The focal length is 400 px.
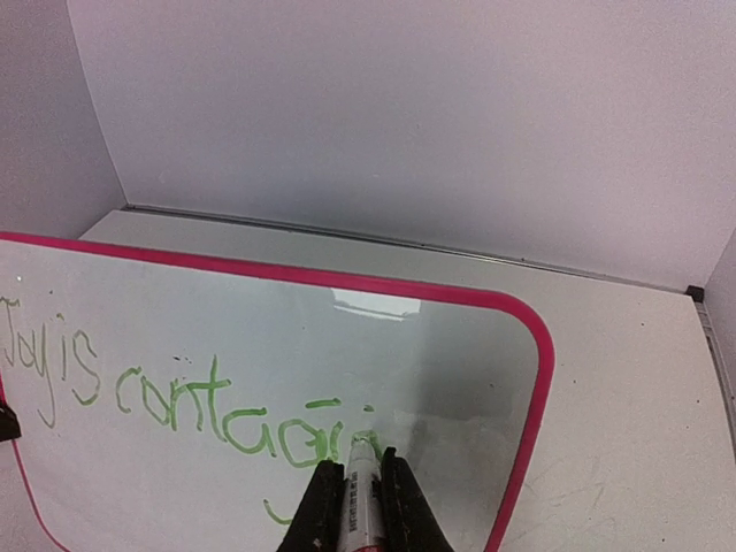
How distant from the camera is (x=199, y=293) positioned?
160 millimetres

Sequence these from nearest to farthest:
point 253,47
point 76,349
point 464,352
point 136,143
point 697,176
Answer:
point 464,352
point 76,349
point 697,176
point 253,47
point 136,143

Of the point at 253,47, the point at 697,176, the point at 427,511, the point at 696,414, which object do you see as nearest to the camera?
the point at 427,511

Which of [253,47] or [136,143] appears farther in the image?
[136,143]

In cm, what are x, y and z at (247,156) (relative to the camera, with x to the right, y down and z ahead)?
(-18.6, -20.3, 62.2)

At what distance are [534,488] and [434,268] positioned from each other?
0.313 m

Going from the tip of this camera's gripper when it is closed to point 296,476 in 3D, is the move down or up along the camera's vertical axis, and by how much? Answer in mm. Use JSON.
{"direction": "down", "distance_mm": 34}

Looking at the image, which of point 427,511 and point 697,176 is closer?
point 427,511

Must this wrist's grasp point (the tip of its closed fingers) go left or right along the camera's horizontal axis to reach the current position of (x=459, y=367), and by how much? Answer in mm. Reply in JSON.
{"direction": "right", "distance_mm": 34}

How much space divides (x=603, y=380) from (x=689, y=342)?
0.537 ft

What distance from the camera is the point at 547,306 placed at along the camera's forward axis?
46.0 cm

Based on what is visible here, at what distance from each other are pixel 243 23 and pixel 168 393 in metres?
0.516

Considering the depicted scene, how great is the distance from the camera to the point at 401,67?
446 mm

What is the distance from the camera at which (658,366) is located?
0.369 meters

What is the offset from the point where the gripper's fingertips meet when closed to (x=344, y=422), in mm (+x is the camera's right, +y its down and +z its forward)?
(-8, 5, 54)

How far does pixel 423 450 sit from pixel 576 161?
44.6 centimetres

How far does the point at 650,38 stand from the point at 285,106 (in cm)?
49.2

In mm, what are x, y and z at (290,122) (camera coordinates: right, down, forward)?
(-103, -233, 553)

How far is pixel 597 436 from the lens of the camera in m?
0.322

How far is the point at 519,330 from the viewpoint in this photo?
13.2 centimetres

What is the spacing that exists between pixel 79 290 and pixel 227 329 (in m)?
0.099

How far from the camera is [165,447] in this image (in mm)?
172

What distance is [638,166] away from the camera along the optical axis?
40.6 centimetres

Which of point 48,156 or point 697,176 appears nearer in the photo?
point 697,176

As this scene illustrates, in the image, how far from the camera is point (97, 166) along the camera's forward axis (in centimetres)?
73.0

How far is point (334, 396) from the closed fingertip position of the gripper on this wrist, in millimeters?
56

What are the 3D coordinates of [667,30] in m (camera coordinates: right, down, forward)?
(0.344, -0.278, 0.290)
